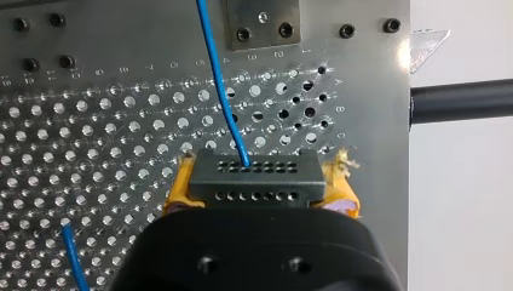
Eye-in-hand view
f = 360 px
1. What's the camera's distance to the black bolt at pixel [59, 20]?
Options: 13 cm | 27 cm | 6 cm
27 cm
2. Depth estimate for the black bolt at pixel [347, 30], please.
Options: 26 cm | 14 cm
26 cm
